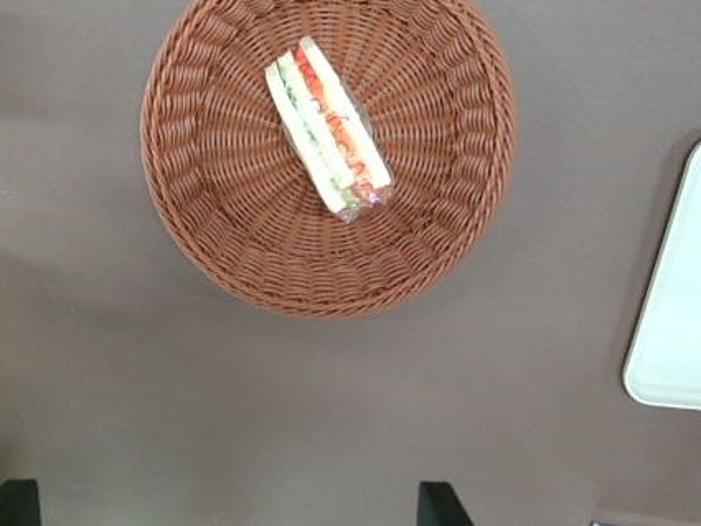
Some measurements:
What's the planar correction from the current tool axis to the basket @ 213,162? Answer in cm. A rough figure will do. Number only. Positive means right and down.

(-4, -9)

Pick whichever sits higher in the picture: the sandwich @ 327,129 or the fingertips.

the sandwich @ 327,129

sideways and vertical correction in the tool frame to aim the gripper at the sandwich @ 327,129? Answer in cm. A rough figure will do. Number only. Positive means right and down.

(5, -11)

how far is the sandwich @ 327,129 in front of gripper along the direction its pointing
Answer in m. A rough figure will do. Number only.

0.32

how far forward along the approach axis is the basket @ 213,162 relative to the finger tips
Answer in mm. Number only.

410

